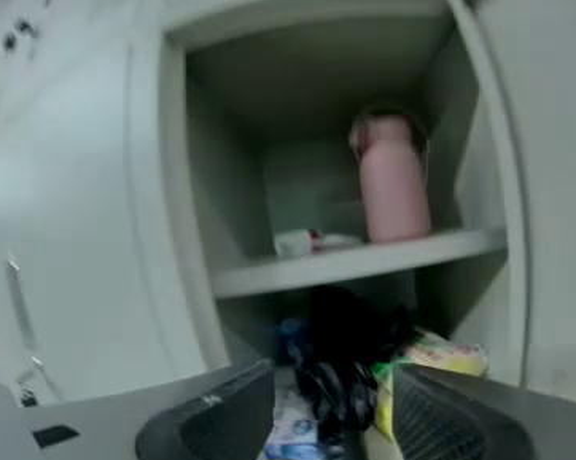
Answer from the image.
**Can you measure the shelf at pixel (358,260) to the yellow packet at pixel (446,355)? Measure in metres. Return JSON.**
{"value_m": 0.233}

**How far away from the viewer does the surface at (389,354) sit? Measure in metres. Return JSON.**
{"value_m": 0.323}

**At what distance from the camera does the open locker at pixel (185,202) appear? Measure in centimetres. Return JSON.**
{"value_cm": 21.0}

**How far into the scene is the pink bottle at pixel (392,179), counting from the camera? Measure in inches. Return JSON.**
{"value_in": 10.7}

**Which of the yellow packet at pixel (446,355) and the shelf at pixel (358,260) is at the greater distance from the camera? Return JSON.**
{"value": "yellow packet"}

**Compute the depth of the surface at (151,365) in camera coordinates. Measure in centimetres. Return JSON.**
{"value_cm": 21.9}

